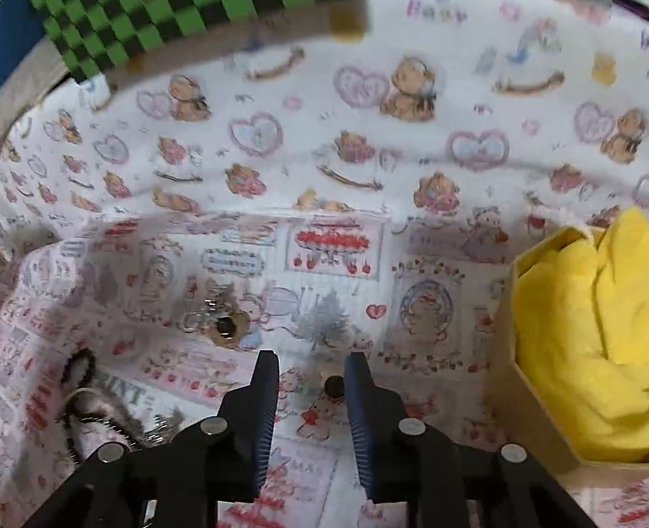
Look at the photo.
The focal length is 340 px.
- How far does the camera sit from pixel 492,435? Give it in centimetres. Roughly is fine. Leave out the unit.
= 12
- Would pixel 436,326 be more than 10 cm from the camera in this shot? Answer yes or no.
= Yes
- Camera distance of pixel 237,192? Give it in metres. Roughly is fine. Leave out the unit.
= 0.25
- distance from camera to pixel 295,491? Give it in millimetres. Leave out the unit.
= 124
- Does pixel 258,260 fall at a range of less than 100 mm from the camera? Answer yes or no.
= No
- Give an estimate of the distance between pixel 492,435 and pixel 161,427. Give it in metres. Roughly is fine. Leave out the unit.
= 0.16
